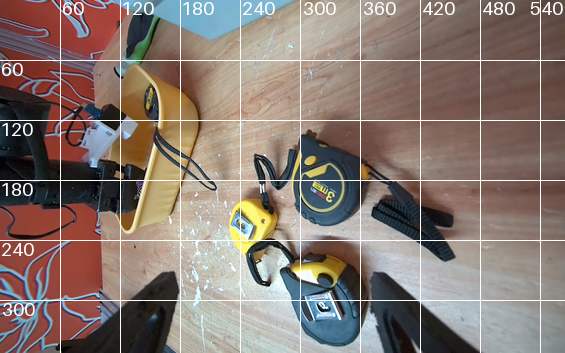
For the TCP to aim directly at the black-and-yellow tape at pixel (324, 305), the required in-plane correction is 3.8 centimeters right and 7.3 centimeters down.
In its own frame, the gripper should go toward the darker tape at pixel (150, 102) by 21.5 centimeters left and 3.7 centimeters up.
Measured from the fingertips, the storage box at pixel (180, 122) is 26.3 centimeters away.
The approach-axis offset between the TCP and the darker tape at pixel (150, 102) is 28.3 centimeters.
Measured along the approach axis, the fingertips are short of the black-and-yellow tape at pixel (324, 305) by 3.6 centimeters.
